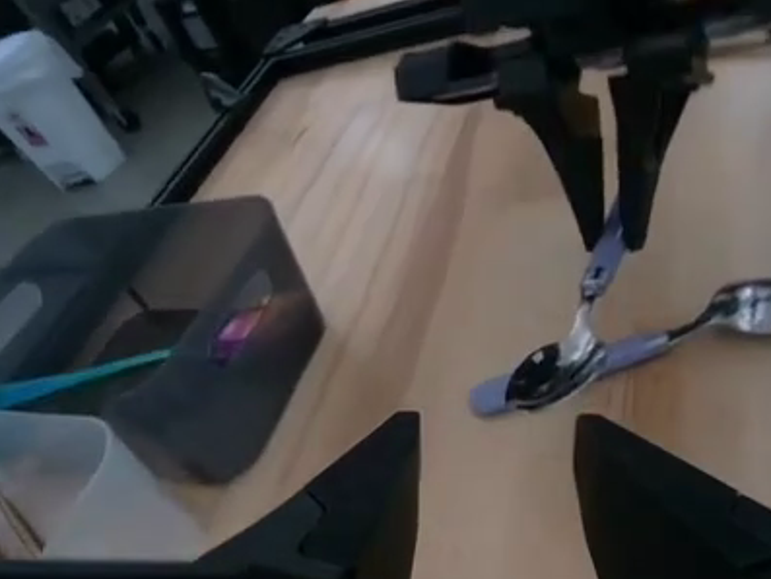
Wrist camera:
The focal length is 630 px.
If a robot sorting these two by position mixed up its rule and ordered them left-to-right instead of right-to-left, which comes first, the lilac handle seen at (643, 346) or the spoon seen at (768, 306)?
the lilac handle

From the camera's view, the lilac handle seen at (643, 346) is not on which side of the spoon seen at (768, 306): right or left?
right

